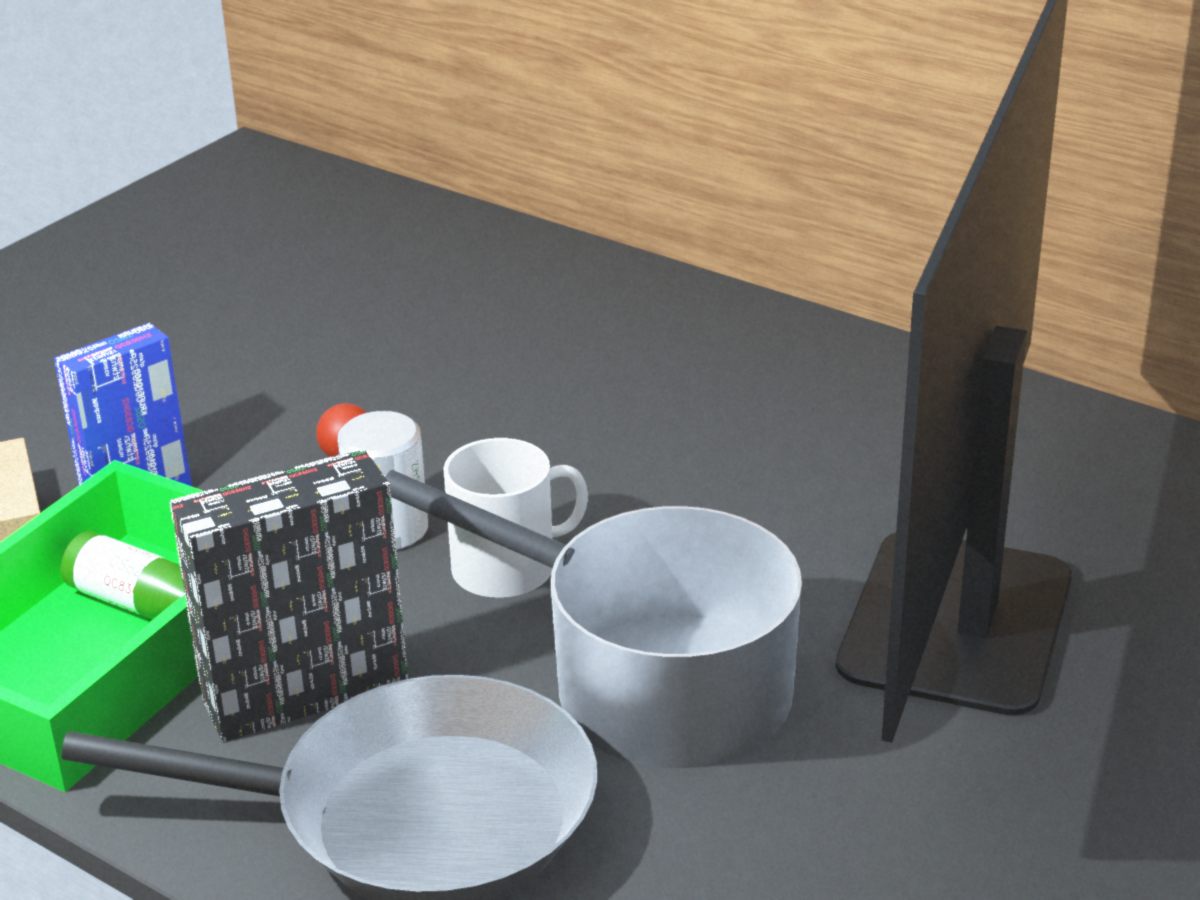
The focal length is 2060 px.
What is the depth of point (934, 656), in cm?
172.2
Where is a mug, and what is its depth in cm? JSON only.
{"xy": [522, 508], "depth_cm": 177.4}
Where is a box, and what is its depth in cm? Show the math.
Pixel: (291, 591)
Endpoints: (190, 623), (397, 567)
Size in the image = sqrt((397 - 190)**2 + (623 - 567)**2) = 214 px
Real size ~ 16.8 cm
Depth = focal length * real size / size in the image = 2060 * 16.8 / 214 = 161.7 cm
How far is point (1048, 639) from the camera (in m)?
1.738
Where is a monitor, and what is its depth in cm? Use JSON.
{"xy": [970, 439], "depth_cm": 162.2}
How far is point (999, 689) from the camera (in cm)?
168.5
